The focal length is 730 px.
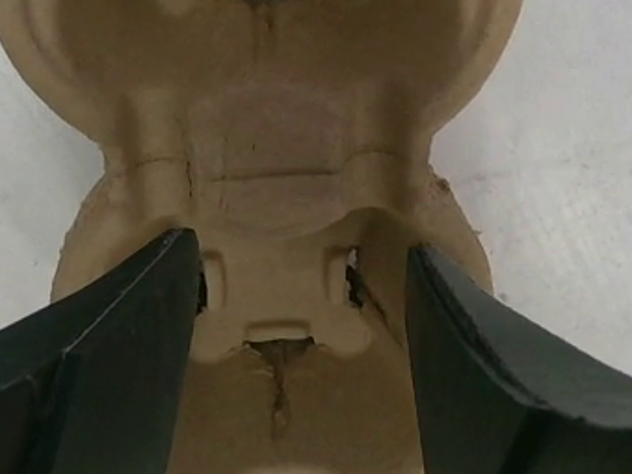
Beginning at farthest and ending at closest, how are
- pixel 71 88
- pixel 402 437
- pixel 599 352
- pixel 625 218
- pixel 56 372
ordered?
pixel 599 352 > pixel 625 218 > pixel 402 437 > pixel 71 88 > pixel 56 372

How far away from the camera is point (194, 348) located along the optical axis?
0.228 m

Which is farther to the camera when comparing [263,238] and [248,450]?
[248,450]

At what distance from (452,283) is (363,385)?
0.369 feet

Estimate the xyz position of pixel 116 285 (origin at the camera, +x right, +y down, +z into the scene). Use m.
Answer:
(-0.030, 0.007, 0.112)

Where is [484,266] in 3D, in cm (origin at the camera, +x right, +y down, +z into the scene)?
(3.9, 0.7, 17.2)

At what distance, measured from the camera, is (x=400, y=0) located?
160 millimetres

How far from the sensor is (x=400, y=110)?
155mm

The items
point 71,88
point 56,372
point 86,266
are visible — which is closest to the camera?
point 56,372

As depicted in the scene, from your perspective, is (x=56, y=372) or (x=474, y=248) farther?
(x=474, y=248)

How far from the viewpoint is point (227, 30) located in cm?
16.6

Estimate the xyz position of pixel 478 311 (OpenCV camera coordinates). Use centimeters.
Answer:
(2.2, 1.0, 10.2)

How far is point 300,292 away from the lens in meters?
0.223

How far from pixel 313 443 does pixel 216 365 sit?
39 mm

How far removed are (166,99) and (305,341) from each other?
0.329 ft

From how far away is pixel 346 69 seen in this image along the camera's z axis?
158 mm

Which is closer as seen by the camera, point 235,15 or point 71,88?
point 71,88

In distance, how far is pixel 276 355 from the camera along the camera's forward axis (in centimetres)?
22.8

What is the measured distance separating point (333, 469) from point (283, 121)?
0.104m

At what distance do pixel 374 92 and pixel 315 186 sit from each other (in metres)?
0.024

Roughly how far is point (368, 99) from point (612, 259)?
0.452 feet

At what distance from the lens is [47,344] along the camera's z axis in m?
0.089

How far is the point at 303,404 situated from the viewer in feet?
0.715
